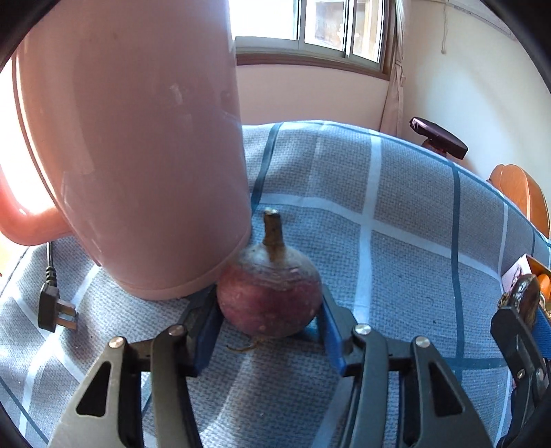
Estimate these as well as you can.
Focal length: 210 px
The stubby stem at (273,231) appears at a camera distance of 3.7in.
The tall pink kettle at (137,155) sits 2.8in from the camera.
For the spot at pixel (220,217) versus the spot at pixel (277,111), closer to the camera is the spot at pixel (220,217).
The spot at pixel (205,302) and the spot at pixel (401,200) differ in depth, and the closer of them is the spot at pixel (205,302).
Between the tall pink kettle at (137,155) and the stubby stem at (273,231), the distance is 2.7in.
From the viewpoint of this photo, the spot at pixel (383,276) is 5.5in away.
The picture puts the spot at pixel (284,82) at a depth of 34.7in.
